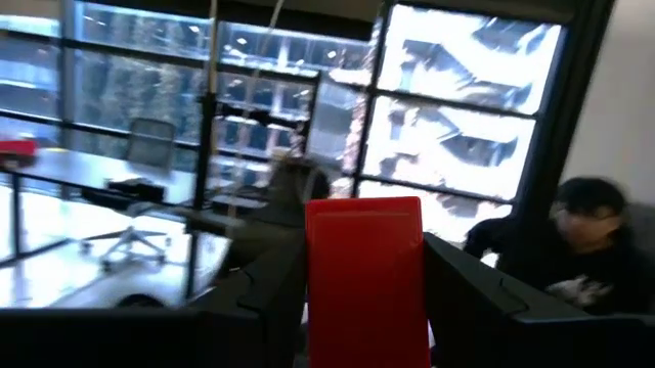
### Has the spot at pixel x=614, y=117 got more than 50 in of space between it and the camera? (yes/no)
yes

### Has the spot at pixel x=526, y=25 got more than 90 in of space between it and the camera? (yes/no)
yes

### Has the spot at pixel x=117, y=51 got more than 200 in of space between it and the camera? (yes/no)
no

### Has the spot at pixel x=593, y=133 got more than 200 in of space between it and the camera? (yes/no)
no

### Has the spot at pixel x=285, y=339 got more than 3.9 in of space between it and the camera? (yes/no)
no

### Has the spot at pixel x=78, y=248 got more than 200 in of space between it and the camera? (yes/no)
no

